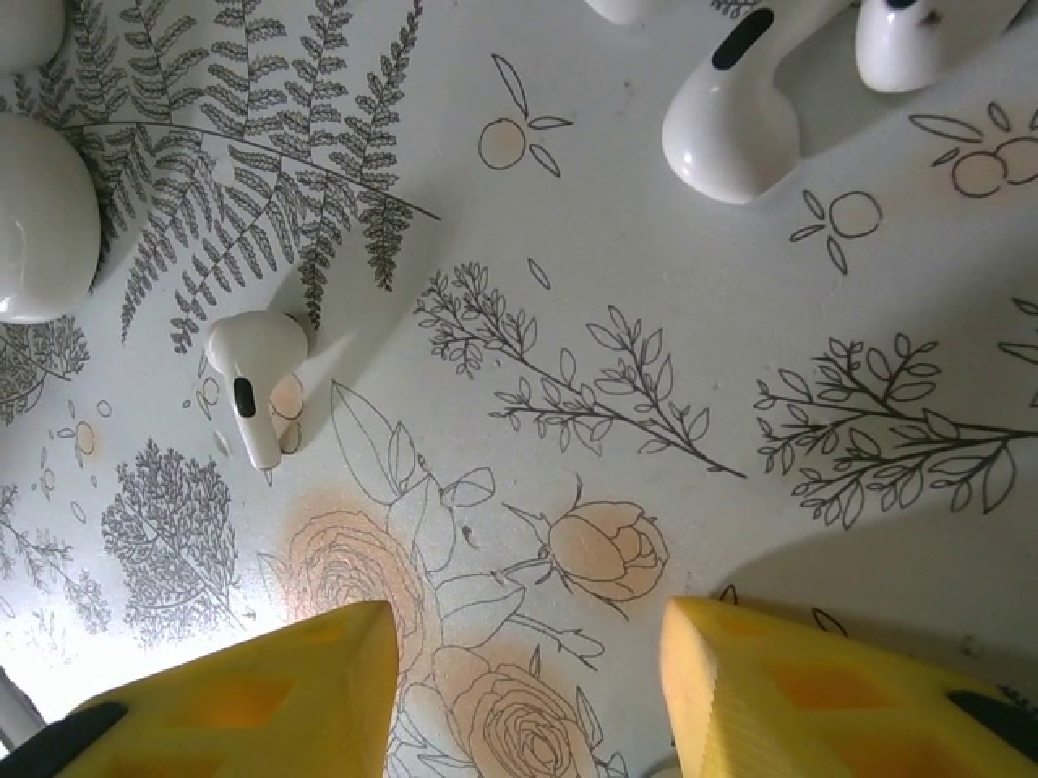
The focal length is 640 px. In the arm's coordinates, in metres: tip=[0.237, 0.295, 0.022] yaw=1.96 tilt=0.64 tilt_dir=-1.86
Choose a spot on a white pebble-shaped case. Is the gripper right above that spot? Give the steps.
White pebble-shaped case: at (41, 213)
Going straight down, the gripper lands at: (562, 605)
Offset right in the picture ≈ -0.122 m
Offset up in the picture ≈ 0.075 m
Picture right, in the arm's axes = (cos(yaw), sin(yaw)) = (cos(1.96), sin(1.96)) = (-0.379, 0.925)
Picture up, in the arm's axes = (-sin(yaw), cos(yaw)) = (-0.925, -0.379)
Move = offset right × picture right + offset up × picture up = -0.122 × (-0.379, 0.925) + 0.075 × (-0.925, -0.379) = (-0.023, -0.141) m
Target = tip + move = (0.237, 0.295) + (-0.023, -0.141) = (0.214, 0.154) m
Distance to move = √((-0.023)² + (-0.141)²) = 0.143 m
Lined up (within 0.02 m)? 0.143 ≥ 0.02, so no
